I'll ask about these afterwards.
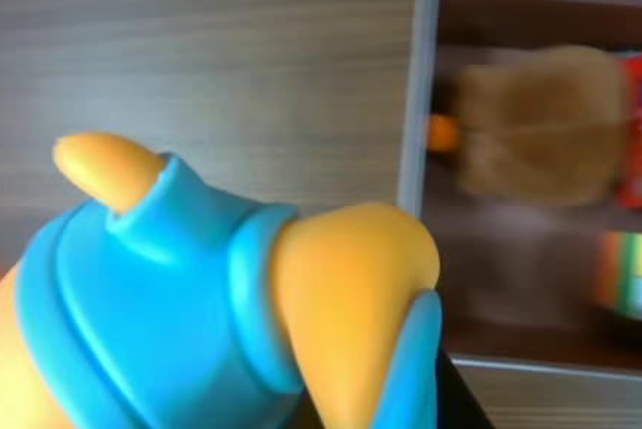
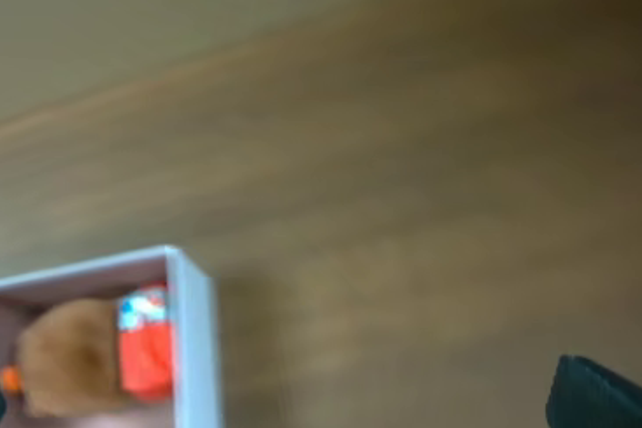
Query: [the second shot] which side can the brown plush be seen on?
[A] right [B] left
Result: B
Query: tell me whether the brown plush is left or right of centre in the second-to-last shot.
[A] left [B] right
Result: B
